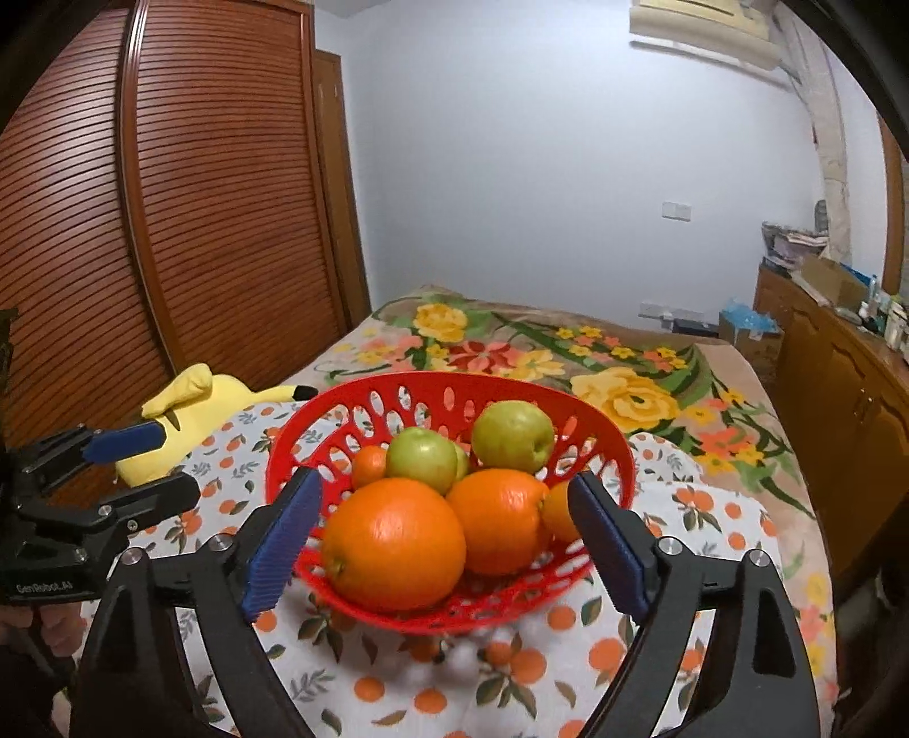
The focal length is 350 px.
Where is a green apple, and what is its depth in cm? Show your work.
Location: (512, 434)
Opposite edges: (473, 428), (554, 441)
Size in pixels = sqrt((554 - 473)^2 + (441 - 428)^2) = 82 px
True size ≈ 6.3 cm
Depth = focal length * true size / size in pixels = 350 * 6.3 / 82 = 26.9 cm
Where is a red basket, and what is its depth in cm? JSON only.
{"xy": [437, 401], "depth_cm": 32.9}
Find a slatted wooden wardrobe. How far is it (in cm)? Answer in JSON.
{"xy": [165, 239], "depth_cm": 60.6}
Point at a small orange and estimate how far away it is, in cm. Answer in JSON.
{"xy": [497, 503], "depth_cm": 20.5}
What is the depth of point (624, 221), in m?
1.613
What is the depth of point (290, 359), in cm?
111.3
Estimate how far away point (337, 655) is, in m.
0.180
